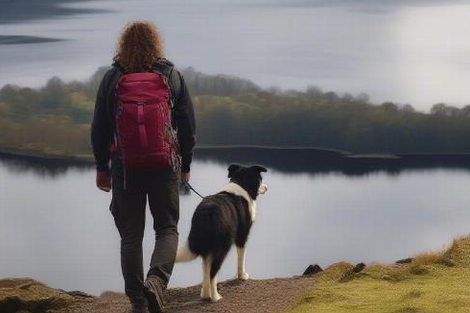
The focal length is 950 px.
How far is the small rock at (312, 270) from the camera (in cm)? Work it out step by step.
Edge pixels: (302, 275), (322, 268)
Actual size ≈ 21.1 cm
Apparent size = √((322 - 302)² + (275 - 268)²) = 21 px
Depth = focal length · actual size / apparent size = 950 · 21.1 / 21 = 954.5 cm
